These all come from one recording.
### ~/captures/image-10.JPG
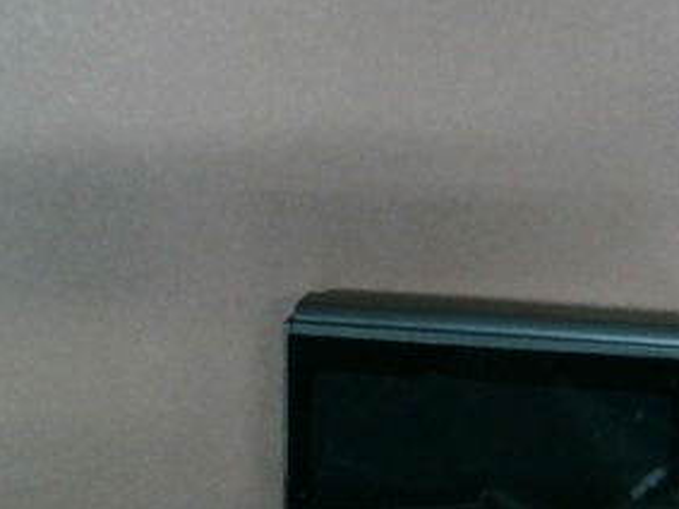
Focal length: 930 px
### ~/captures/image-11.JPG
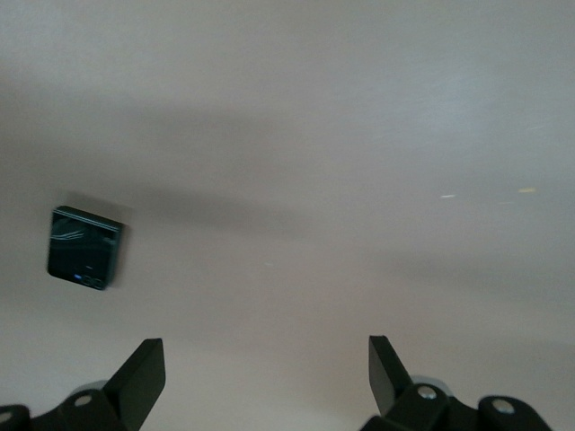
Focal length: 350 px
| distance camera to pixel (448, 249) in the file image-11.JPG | 38.2 cm. |
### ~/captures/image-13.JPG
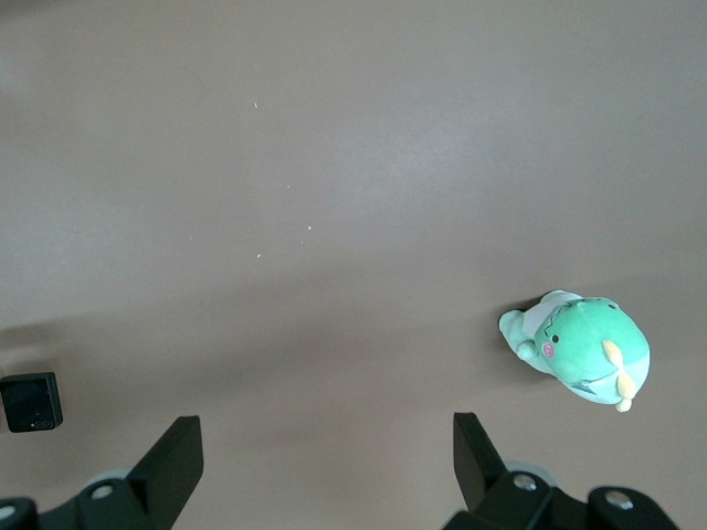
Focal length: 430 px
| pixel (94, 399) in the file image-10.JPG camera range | 19.1 cm. |
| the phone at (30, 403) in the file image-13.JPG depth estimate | 61.9 cm. |
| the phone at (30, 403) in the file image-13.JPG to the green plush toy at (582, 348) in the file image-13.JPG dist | 73.9 cm. |
